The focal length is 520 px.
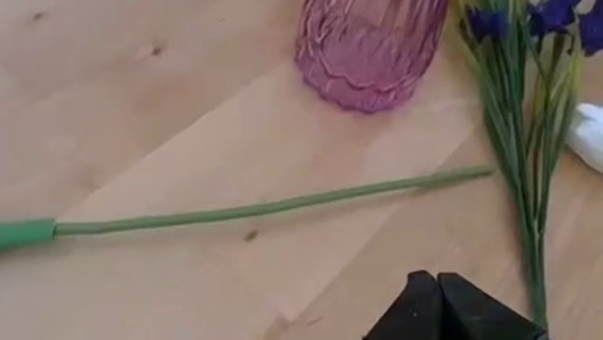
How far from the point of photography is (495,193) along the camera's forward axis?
0.818 ft

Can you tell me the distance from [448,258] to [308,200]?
69 mm

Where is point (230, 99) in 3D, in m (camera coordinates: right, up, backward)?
(-0.031, 0.032, -0.250)

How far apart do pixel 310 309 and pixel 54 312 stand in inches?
3.63

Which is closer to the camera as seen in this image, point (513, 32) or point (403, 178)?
point (403, 178)

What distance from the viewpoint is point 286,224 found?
0.735 ft

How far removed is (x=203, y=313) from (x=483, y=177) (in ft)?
0.486

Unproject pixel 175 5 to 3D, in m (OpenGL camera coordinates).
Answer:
(-0.060, 0.079, -0.271)

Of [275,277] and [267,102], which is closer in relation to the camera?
[275,277]

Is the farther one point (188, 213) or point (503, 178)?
point (503, 178)

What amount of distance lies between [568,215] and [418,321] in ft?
0.694

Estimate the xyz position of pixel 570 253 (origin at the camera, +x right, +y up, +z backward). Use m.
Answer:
(0.134, -0.041, -0.238)

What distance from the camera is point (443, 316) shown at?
8.1cm

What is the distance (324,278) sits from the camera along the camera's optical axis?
8.44 inches

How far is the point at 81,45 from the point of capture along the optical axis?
0.826 feet

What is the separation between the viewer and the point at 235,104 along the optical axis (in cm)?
25.0

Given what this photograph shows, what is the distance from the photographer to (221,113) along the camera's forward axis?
0.246 m

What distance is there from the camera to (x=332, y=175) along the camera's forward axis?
239 mm

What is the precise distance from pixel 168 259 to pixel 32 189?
59 mm

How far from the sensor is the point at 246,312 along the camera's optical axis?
0.204m

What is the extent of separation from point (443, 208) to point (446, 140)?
4.0 cm
